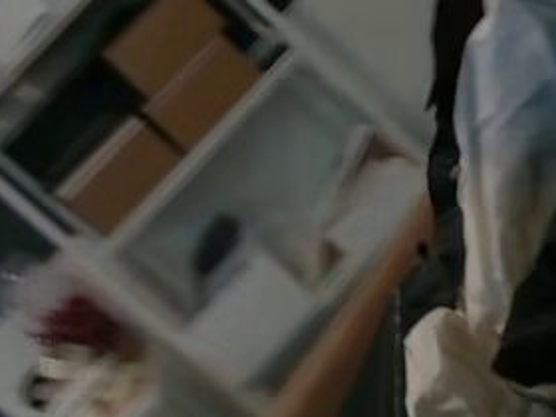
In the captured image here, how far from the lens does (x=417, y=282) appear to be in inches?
3.39

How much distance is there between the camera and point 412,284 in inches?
3.42

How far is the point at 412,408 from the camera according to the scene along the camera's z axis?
0.235 feet

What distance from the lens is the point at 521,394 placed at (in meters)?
0.069

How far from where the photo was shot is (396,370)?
2.97 inches

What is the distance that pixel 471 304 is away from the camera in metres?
0.072

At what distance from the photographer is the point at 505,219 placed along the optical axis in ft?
0.222

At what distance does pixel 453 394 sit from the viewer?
7.1 cm

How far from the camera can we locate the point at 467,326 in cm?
7.3
